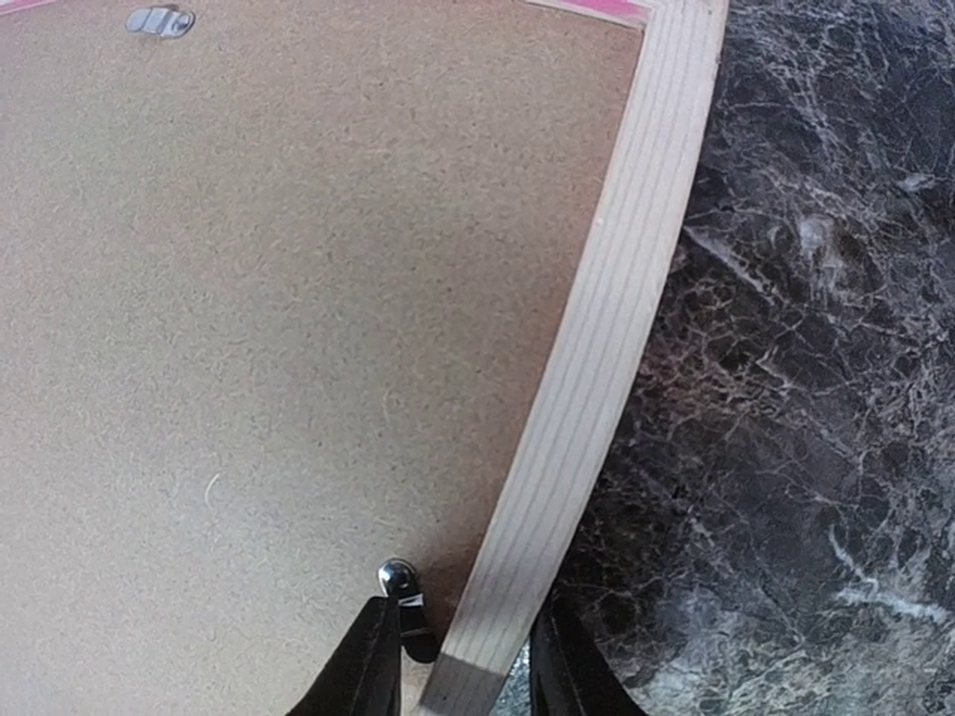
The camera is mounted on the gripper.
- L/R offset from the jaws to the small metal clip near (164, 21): left: 8.4 centimeters
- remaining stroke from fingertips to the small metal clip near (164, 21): 7.1 centimeters
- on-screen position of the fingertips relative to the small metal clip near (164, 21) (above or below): below
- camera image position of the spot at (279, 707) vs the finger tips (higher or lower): lower
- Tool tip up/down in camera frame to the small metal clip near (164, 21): up
